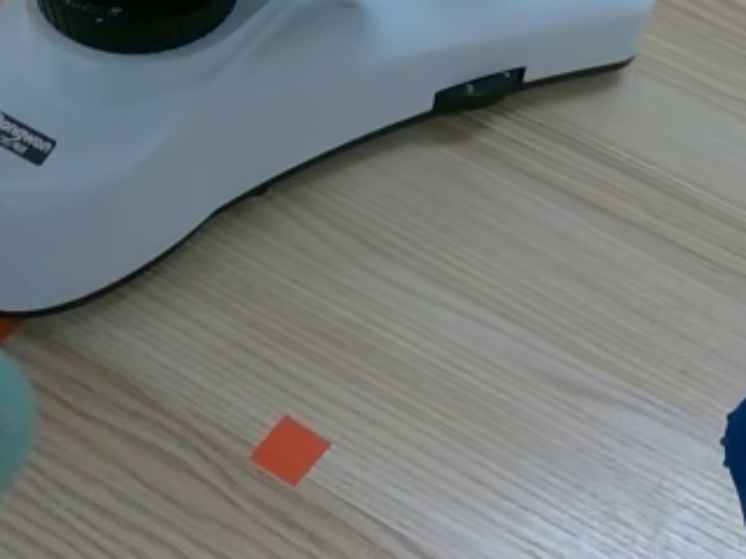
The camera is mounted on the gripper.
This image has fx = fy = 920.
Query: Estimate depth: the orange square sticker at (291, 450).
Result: approx. 303 millimeters
